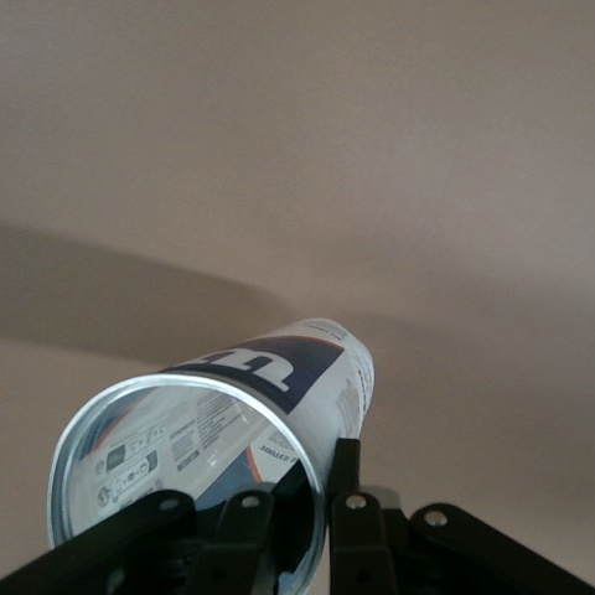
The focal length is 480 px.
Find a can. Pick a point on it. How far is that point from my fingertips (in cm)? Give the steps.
Where the fingertips would meet: pixel (329, 484), depth ≈ 16.4 cm
Can: pixel (213, 427), depth ≈ 21.2 cm
Forward = object depth - fingertip depth = 21.2 - 16.4 = 4.8 cm
Right of the fingertips ≈ -5.4 cm
Down from the fingertips ≈ -0.7 cm
Straight-line distance = √(forward² + right² + down²) = √(4.8² + (-5.4)² + (-0.7)²) = 7.3 cm
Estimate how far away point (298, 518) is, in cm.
12.0
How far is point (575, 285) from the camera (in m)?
0.454
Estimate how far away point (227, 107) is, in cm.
32.4
